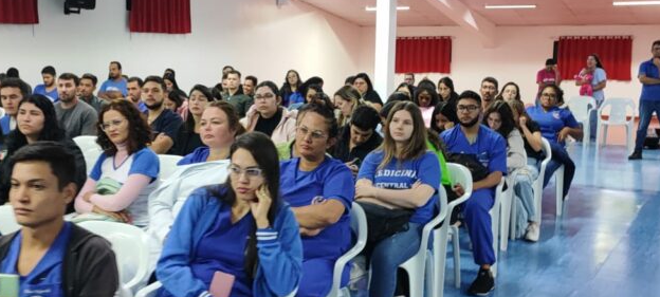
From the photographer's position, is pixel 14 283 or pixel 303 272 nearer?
pixel 14 283

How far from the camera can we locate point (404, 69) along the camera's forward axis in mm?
19455

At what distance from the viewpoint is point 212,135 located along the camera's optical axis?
3.32 metres

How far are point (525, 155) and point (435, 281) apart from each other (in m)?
1.58

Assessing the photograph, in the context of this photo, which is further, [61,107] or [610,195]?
[610,195]

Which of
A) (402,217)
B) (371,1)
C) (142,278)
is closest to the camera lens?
(142,278)

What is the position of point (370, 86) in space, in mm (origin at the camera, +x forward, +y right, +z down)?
(7306, 384, -593)

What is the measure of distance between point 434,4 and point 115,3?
6.05m

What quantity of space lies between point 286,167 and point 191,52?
36.1 feet

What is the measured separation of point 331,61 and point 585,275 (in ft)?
47.1

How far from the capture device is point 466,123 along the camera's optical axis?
445 cm

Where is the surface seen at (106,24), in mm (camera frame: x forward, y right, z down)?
(11791, -3491, -1931)

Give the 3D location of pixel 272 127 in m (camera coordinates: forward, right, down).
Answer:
(5.08, -0.39, -0.14)

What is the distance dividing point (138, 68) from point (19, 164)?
429 inches

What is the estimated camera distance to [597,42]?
17.5 m

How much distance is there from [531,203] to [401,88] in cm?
278

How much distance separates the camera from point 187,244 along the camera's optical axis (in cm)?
229

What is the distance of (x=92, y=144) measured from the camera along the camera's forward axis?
4446mm

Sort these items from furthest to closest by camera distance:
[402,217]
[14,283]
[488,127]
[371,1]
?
1. [371,1]
2. [488,127]
3. [402,217]
4. [14,283]

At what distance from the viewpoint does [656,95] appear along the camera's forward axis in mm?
9269

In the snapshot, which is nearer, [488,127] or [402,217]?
[402,217]

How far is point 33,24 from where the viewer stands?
1053 cm

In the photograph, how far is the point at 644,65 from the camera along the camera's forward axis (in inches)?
366
